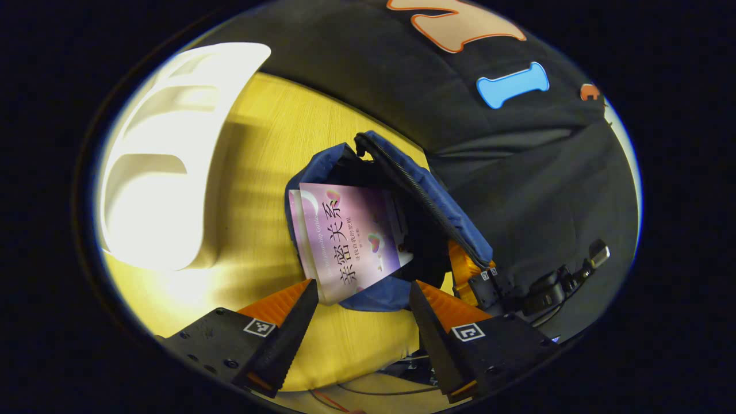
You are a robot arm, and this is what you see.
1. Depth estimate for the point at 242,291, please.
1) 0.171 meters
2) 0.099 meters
1
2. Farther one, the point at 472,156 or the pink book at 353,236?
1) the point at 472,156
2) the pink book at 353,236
1
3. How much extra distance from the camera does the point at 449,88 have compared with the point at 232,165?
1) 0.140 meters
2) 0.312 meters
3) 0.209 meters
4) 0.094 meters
1
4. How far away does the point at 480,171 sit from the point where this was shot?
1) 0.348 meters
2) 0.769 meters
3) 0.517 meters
2
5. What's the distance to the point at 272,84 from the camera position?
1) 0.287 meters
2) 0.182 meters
1
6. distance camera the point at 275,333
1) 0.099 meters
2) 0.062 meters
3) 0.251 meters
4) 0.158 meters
2
